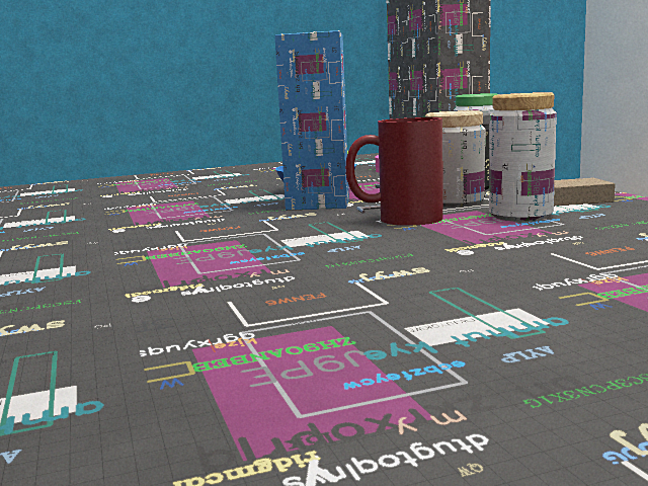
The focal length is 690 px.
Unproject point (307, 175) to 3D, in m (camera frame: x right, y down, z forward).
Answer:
(-0.020, -0.082, 0.838)

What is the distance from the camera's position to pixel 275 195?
96.4cm

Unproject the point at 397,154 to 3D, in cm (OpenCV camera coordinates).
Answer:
(7.6, -9.2, 71.7)

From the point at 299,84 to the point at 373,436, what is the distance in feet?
1.903

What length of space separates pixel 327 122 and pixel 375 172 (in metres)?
0.339

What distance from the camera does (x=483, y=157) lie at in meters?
0.815

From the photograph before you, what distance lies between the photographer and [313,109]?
81.9cm

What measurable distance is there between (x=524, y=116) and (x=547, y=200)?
91 millimetres

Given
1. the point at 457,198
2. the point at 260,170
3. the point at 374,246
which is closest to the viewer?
the point at 374,246

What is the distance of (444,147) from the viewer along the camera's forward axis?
799 mm

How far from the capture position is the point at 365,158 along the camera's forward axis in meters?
1.360

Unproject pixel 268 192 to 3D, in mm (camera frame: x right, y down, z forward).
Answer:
(-80, -72, 994)

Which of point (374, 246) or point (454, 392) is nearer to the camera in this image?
point (454, 392)

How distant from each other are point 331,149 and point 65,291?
0.384 meters

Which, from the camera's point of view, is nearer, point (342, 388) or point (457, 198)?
point (342, 388)

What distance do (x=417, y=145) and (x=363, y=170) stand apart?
0.473 m

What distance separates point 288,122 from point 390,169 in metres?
0.164

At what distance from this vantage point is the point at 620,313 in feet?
1.451

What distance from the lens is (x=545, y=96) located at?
69.3 cm

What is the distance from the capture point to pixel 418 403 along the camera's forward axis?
13.13 inches

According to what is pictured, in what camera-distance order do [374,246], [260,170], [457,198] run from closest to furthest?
[374,246]
[457,198]
[260,170]

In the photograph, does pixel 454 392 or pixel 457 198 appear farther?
pixel 457 198

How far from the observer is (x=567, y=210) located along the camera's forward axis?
769 mm
